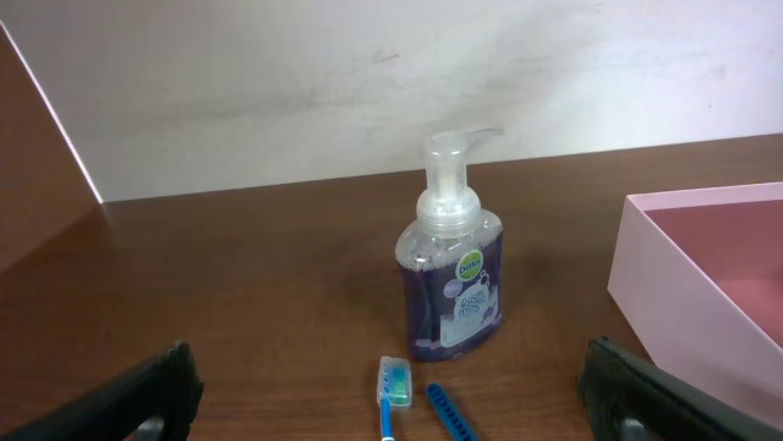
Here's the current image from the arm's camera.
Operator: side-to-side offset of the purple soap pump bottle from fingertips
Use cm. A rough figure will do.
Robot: 4 right
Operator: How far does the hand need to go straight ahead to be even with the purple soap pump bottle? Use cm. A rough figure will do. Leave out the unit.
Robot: 15
